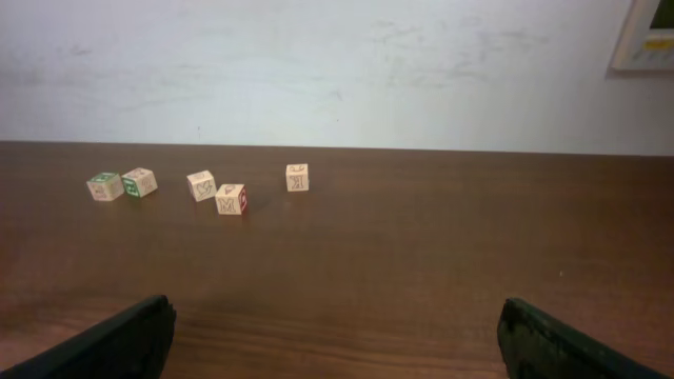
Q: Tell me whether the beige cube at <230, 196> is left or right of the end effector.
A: left
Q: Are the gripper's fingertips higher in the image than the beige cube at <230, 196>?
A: no
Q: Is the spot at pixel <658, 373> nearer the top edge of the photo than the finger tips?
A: no
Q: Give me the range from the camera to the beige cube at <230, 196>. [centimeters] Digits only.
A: 43.0
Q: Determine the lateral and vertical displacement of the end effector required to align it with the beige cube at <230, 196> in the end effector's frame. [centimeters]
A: left by 13.3, down by 11.6
